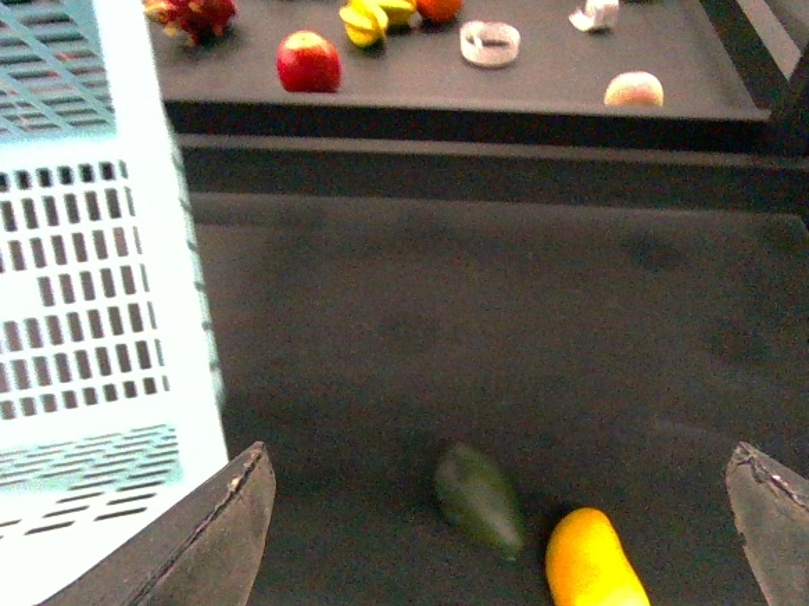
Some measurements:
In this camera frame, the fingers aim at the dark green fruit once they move down.
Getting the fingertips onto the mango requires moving 98 mm right, 270 mm down and 162 mm forward.
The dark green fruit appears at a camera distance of 422 mm.
